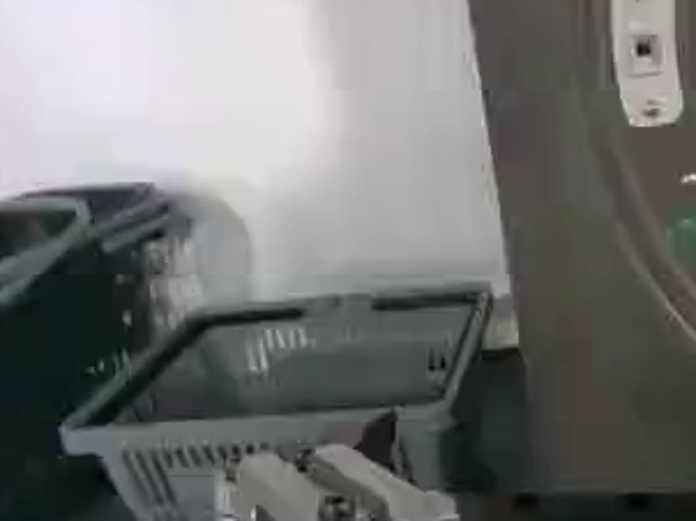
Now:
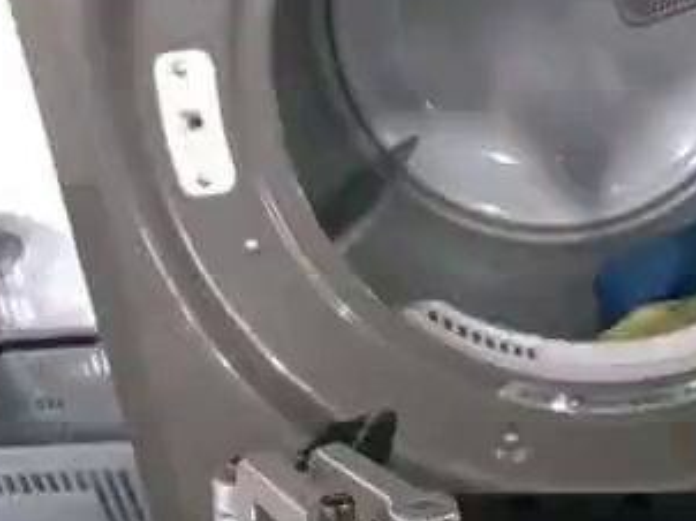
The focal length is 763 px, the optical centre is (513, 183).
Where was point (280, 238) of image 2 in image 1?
moved
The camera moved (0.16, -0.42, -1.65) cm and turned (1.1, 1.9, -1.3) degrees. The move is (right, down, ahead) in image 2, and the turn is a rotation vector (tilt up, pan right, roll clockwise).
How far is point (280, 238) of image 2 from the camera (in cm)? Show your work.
In image 1: it moved, so can't triangulate
Depth by eye ≈ 20.3 cm
